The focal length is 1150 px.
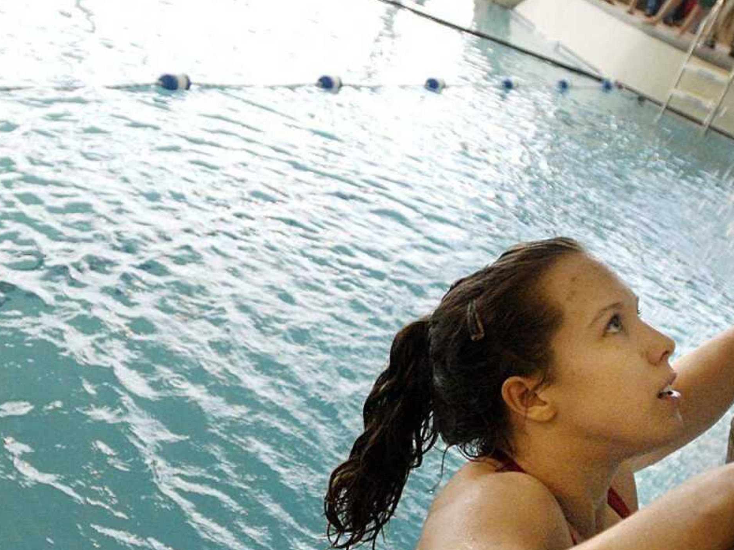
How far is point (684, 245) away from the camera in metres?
8.79

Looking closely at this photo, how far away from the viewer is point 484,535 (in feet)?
4.56

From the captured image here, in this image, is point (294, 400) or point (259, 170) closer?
point (294, 400)

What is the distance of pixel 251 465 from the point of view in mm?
3616

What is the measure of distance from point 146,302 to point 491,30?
601 inches

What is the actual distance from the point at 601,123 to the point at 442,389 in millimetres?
11839

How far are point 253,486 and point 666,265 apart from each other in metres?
5.15

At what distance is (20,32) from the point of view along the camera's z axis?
8053 millimetres

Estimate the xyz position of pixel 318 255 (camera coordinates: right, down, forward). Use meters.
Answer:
(-0.24, -0.09, 5.65)

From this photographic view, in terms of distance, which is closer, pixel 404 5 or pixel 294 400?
pixel 294 400

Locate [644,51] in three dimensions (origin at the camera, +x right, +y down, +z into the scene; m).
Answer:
(3.89, -3.15, 16.97)

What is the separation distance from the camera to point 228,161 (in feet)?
22.1

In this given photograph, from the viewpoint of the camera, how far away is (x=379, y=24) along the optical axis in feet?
48.4

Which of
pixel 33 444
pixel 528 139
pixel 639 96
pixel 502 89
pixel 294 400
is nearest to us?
pixel 33 444

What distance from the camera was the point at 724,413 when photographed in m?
1.95

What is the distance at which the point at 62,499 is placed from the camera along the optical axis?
3.04m

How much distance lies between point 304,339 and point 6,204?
1.45 m

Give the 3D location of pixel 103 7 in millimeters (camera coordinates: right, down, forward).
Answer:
(-2264, -2302, 9888)

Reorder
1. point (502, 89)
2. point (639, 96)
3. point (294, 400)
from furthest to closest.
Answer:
point (639, 96)
point (502, 89)
point (294, 400)

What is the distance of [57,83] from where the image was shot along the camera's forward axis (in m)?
7.03

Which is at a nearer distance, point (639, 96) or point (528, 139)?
point (528, 139)

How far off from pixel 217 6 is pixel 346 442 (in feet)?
28.7

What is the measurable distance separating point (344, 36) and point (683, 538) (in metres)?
12.0
